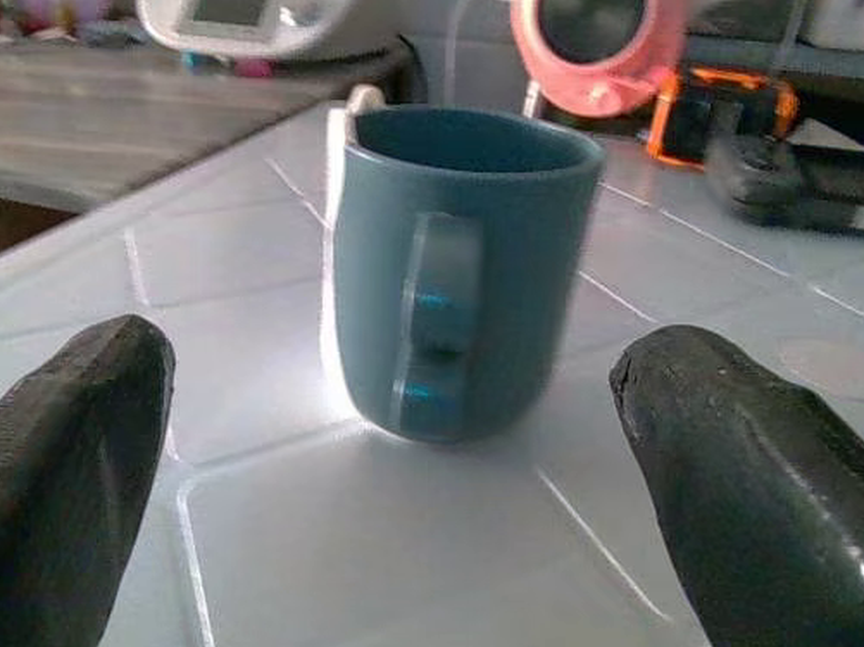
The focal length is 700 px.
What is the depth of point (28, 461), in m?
0.064
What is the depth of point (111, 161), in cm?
45.9
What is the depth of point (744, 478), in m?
0.071
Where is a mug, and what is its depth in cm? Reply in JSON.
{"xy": [461, 207], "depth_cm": 16.9}
